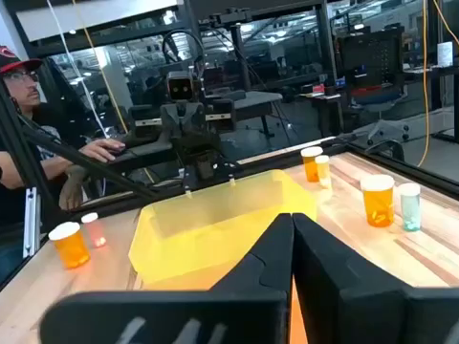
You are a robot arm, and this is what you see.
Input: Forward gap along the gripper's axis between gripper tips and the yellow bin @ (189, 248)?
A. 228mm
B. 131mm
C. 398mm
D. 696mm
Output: A
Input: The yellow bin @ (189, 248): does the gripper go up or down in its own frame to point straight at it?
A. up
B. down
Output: B
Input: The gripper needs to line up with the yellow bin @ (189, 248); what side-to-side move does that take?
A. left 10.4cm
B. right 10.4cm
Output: A
